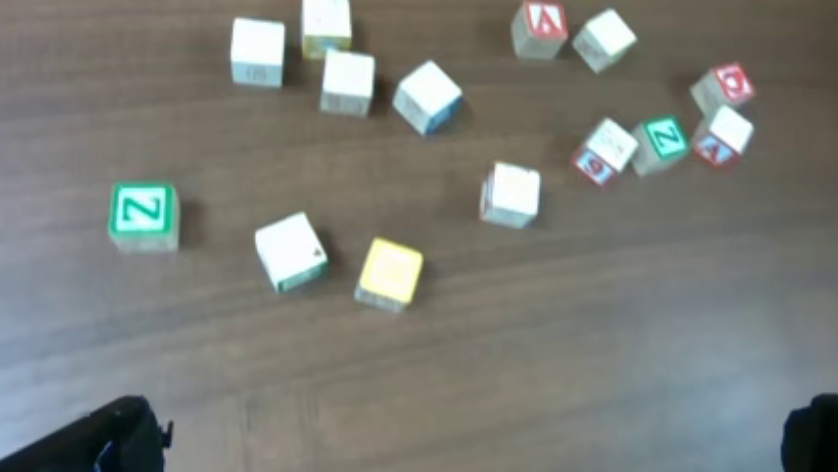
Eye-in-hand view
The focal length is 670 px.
Q1. Imagine showing someone this image flipped left-to-right; which object would they see farther left, the yellow-faced cube at (393, 264) or the plain cube at (258, 33)?
A1. the yellow-faced cube

Q2. To separate the yellow-faced cube at (393, 264) from the plain cube at (258, 33) by inserting the gripper between them, on which side of the yellow-faced cube at (393, 264) does it enter in the image, left or right?
A2. left

